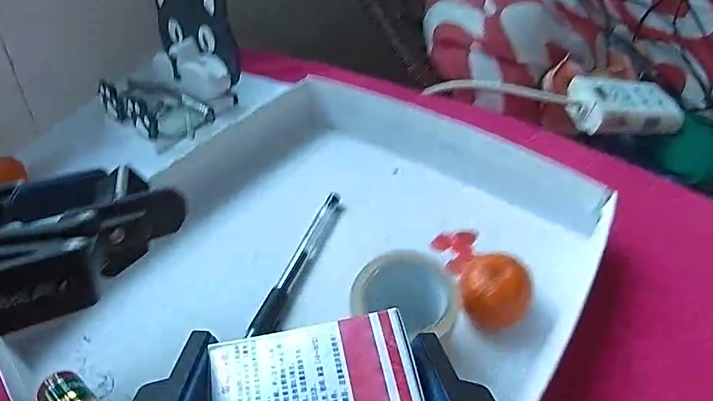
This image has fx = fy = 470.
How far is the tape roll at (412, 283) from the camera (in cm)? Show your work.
True span ≈ 4.8 cm
Edges: (358, 272), (459, 311)
Apparent span = √((459 - 358)² + (311 - 272)²) = 108 px
Depth = focal length × true span / apparent span = 470 × 4.8 / 108 = 20.9 cm
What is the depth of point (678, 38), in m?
0.491
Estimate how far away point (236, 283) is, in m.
0.272
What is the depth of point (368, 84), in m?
0.430
